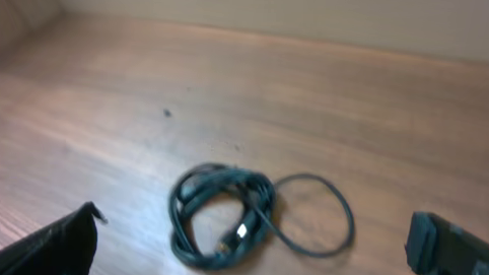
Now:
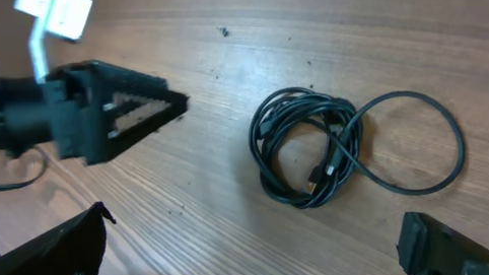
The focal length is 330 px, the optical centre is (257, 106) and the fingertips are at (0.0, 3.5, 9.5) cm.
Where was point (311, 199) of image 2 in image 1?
[220, 260]
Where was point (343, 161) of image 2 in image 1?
[256, 224]
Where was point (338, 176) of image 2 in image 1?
[249, 239]
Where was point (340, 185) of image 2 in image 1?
[249, 248]
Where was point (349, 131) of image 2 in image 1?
[264, 199]
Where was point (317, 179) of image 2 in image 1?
[227, 241]
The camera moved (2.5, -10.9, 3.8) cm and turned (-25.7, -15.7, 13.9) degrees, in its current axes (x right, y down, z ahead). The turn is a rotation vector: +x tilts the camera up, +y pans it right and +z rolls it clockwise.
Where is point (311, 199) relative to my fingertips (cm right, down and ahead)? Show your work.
Match in image 1: (220, 260)
Lens distortion: small
Corrected for the turn = (220, 260) rotated by (25.7, 15.7, -13.9) degrees = (329, 97)
Parallax in y = 97 - 199 = -102 px
Pixels from centre = 97 - 106 = -9 px
Depth = (focal length * move down - pixels from centre * move ahead) / parallax = (330 * (-10.9) - (-9) * 3.8) / (-102) = (-3597 - (-34.2)) / (-102) = -3562.8 / (-102) = 34.9 cm
Right of the camera = (x - centre x) * depth / focal length = (311 - 257) * 34.9 / 330 = 5.7 cm
Down from the camera = (y - centre y) * depth / focal length = (199 - 106) * 34.9 / 330 = 9.8 cm
Offset = (right, down, depth) - fingertips = (5.7, 9.8, 34.9) - (0.0, 3.5, 9.5) = (5.7, 6.3, 25.4) cm
Would the fingertips close on that exact spot? no
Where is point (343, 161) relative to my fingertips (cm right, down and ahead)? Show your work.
Match in image 1: (256, 224)
Lens distortion: small
Corrected for the turn = (256, 224) rotated by (25.7, 15.7, -13.9) degrees = (358, 59)
Parallax in y = 59 - 161 = -102 px
Pixels from centre = 59 - 106 = -47 px
Depth = (focal length * move down - pixels from centre * move ahead) / parallax = (330 * (-10.9) - (-47) * 3.8) / (-102) = (-3597 - (-178.6)) / (-102) = -3418.4 / (-102) = 33.5 cm
Right of the camera = (x - centre x) * depth / focal length = (343 - 257) * 33.5 / 330 = 8.7 cm
Down from the camera = (y - centre y) * depth / focal length = (161 - 106) * 33.5 / 330 = 5.6 cm
Offset = (right, down, depth) - fingertips = (8.7, 5.6, 33.5) - (0.0, 3.5, 9.5) = (8.7, 2.1, 24.0) cm
Would the fingertips close on that exact spot? no
